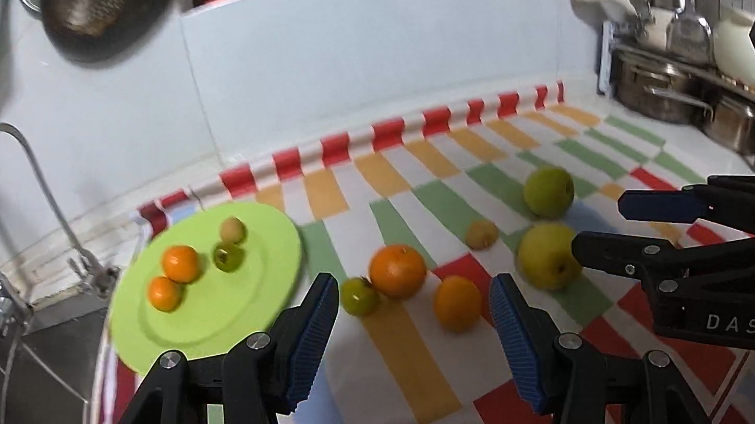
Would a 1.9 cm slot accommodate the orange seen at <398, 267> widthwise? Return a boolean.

False

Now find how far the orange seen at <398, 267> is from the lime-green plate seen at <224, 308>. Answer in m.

0.154 m

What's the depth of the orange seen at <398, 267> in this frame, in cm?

21.5 cm

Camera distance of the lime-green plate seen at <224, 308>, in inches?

8.8 in

